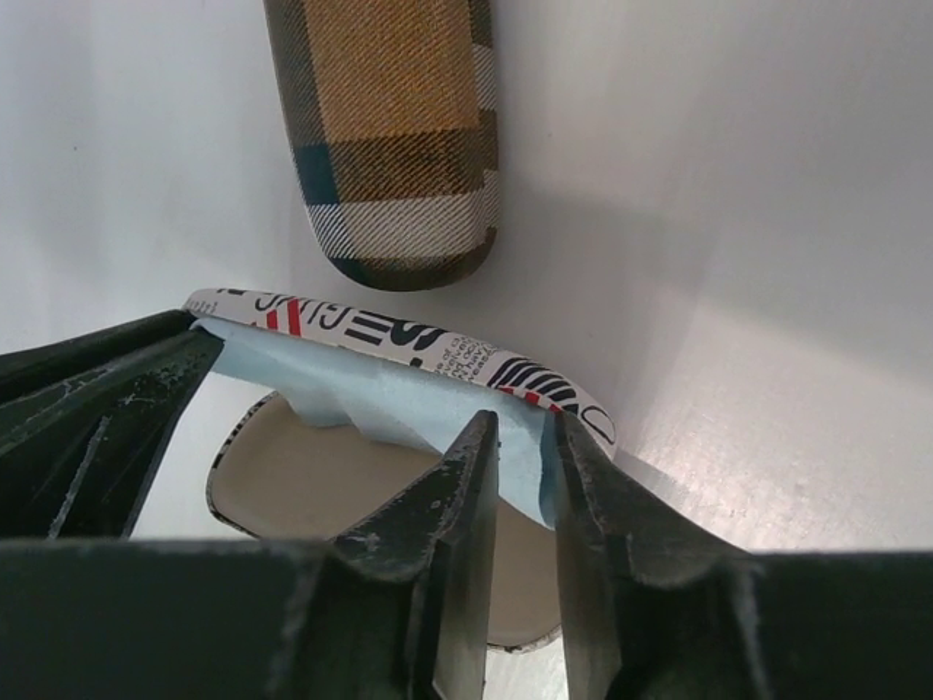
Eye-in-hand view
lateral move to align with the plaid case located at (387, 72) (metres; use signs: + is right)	-0.035
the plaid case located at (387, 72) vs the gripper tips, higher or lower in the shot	higher
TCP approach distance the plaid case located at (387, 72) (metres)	0.075
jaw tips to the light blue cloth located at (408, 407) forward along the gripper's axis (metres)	0.018
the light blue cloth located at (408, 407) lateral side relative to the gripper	left
